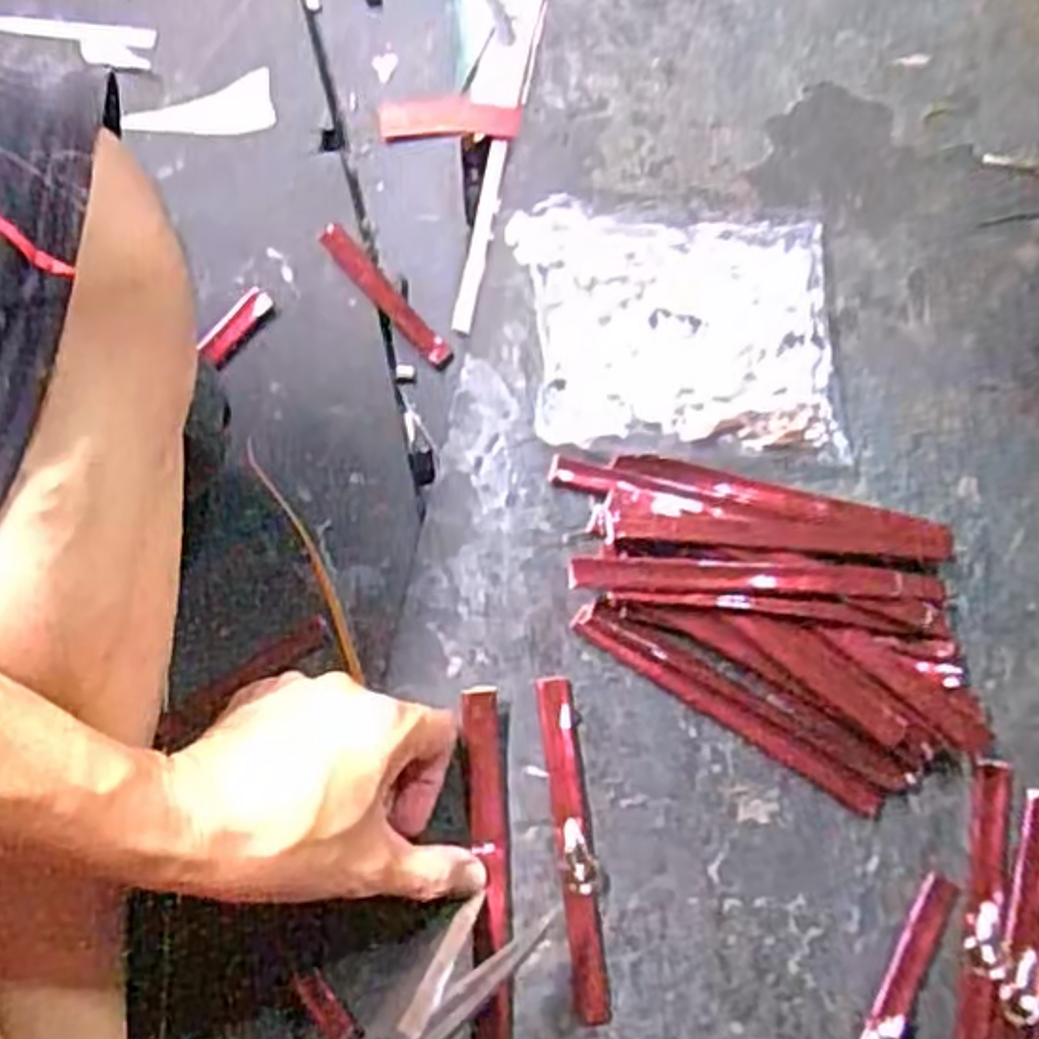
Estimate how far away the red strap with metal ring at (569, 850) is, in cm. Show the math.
Edge pixels: (556, 676), (597, 1024)
Real size: about 14.9 cm
Apparent size = sqrt((597 - 556)^2 + (1024 - 676)^2) = 350 px
Focal length: about 1090 px
Distance from the camera = focal length * real size / apparent size = 1090 * 14.9 / 350 = 46.4 cm
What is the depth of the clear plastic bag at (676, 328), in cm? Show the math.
Edge pixels: (533, 324), (829, 324)
Real size: about 13.7 cm
Apparent size = 829 - 533 = 296 px
Distance from the camera = focal length * real size / apparent size = 1090 * 13.7 / 296 = 50.4 cm
